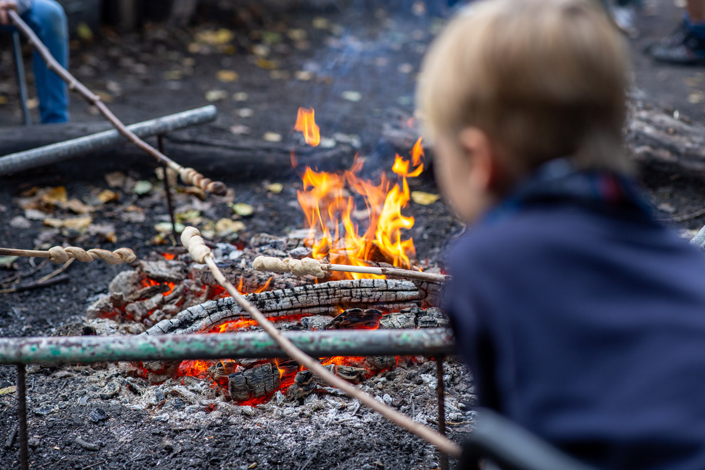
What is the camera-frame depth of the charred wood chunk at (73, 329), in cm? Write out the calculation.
Edges: (51, 334), (96, 332)
True span across the line of sight: about 19.2 cm
Span in the image = sqrt((96 - 51)^2 + (334 - 332)^2) = 45 px
Focal length: about 600 px
Depth = focal length * true span / span in the image = 600 * 19.2 / 45 = 256.0 cm
